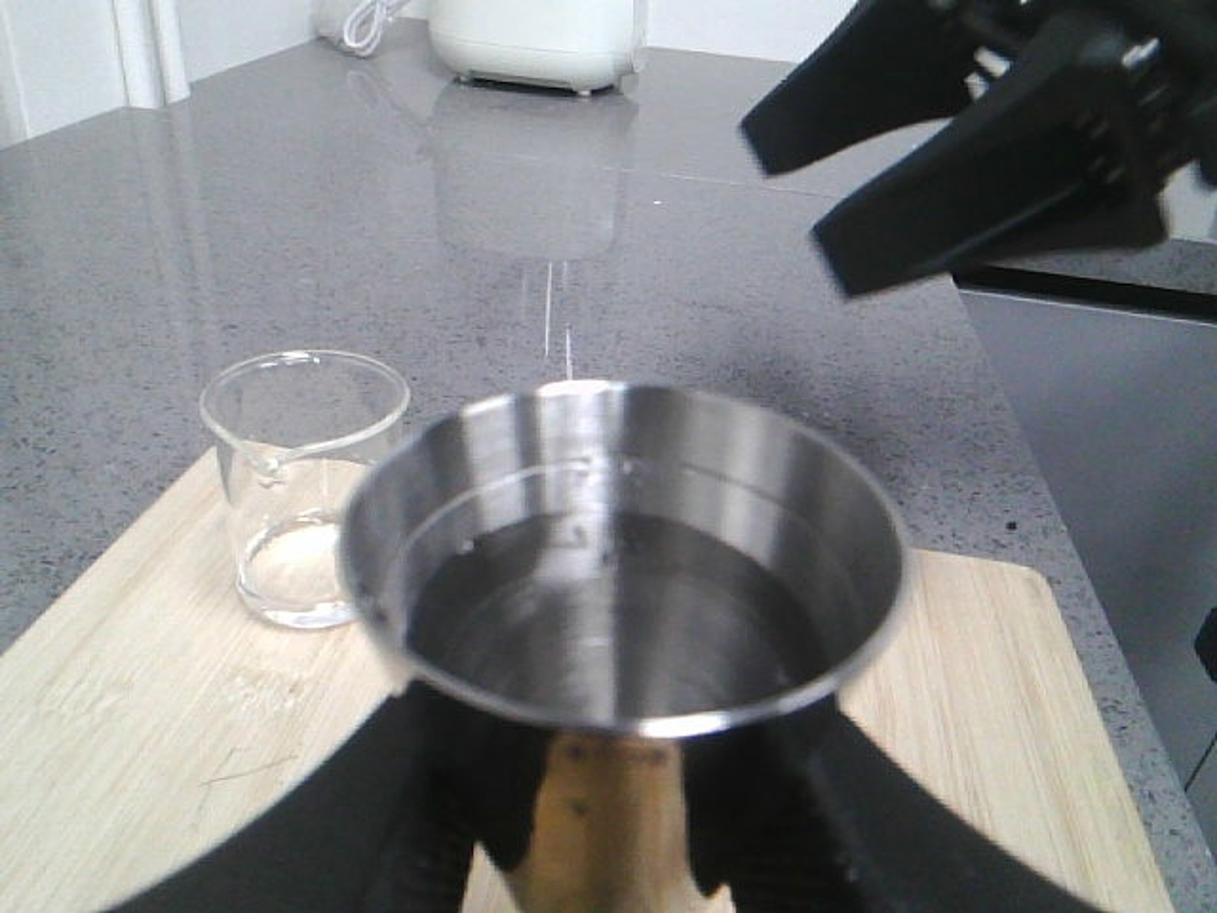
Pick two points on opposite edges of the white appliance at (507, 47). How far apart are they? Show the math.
Actual size ≈ 20.6 cm
Edge pixels: (434, 47), (641, 47)
Size in pixels = 641 − 434 = 207 px
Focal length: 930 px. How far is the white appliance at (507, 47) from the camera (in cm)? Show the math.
Depth = focal length × actual size ÷ size in pixels = 930 × 20.6 ÷ 207 = 92.6 cm
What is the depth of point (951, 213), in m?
0.219
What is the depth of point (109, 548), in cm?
27.3
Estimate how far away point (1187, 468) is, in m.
0.763
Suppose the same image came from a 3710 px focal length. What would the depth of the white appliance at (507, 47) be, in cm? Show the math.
Depth = focal length × actual size ÷ size in pixels = 3710 × 20.6 ÷ 207 = 369.2 cm
